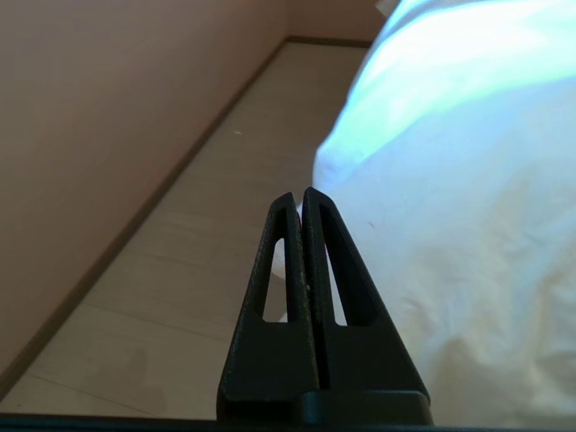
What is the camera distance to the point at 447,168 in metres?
0.40

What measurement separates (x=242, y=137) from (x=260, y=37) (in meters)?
0.75

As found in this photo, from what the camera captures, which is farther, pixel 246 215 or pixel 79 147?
pixel 246 215

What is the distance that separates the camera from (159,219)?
118.9 centimetres

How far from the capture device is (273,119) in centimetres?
164.9

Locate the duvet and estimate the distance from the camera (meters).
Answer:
(480, 210), 0.376 meters

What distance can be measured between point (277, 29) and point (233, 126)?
971mm

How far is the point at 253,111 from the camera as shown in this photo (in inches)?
67.07

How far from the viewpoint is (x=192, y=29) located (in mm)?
1313

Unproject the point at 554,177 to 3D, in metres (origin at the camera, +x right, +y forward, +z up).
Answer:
(0.241, 0.364, 0.034)

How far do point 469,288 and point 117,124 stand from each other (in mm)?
936

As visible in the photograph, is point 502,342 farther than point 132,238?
No

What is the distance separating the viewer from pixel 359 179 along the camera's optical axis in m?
0.46

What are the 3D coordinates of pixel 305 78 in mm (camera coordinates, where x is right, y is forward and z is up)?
(97, 1967, 684)

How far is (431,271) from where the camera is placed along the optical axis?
0.38 m

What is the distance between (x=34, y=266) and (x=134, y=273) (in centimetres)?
26.1

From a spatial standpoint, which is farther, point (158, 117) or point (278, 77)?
point (278, 77)

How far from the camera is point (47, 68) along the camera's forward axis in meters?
0.76
